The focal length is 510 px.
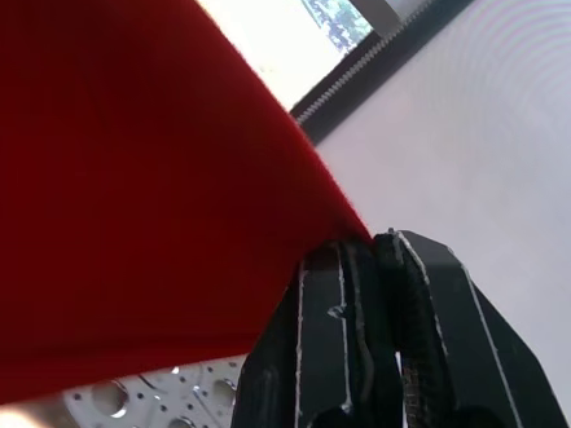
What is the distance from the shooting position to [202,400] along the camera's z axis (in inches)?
16.36

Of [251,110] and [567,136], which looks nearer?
[251,110]

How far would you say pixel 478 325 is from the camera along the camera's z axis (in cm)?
6.7

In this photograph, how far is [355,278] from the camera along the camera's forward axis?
0.079m

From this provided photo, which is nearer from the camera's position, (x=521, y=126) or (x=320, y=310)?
(x=320, y=310)

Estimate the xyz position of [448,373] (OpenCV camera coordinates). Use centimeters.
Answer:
(2.0, 2.0, 6.2)

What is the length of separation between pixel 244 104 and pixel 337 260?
31mm

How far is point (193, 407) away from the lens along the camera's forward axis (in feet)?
1.336

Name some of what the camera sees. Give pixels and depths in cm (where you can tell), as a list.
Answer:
- round perforated metal disc (162, 411): 39.1 cm
- red fabric (65, 146)

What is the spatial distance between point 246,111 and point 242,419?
4.9cm

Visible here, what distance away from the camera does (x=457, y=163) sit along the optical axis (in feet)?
2.041

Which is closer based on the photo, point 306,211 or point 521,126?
point 306,211

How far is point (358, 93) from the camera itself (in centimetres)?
63.7

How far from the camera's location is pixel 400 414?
65mm

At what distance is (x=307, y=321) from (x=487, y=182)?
603 millimetres

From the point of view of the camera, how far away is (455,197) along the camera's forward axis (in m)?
0.630

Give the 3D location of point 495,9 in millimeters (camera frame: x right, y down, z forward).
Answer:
(251, -245, 577)

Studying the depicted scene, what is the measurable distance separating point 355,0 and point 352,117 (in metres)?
0.143
